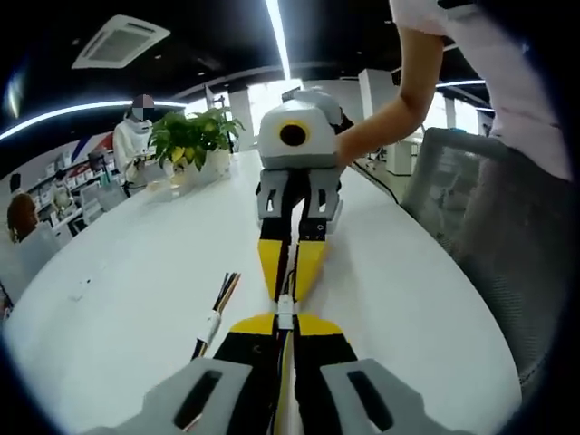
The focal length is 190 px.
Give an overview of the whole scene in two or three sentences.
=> Two grippers with yellow tips meet over a white table, holding a cable with a white connector, while another bundle of wires lies nearby. A person's arm reaches in from the right beside a grey mesh chair. Green plants, other people and an office with bright ceiling lights are visible in the background.
What is the distance between the camera and the surface at [372, 352] (mm)? Reply in plain English.
=> 110 mm, roughly.
Judging by depth only, is the point near [190, 136] nearer to the viewer than the surface at [334, 207]? Return a boolean.
=> False
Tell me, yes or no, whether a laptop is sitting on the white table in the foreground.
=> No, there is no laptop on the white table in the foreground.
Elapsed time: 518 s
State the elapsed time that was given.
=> The elapsed time is 518 s.
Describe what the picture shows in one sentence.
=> A gripper with yellow-tipped jaws and another similar gripper device hold a wire with a white connector above a white table in an office.
From where this photo was taken, how far away is the surface at [372, 280] (mm)? Reply in plain English.
=> The surface at [372, 280] sits about 178 mm away.
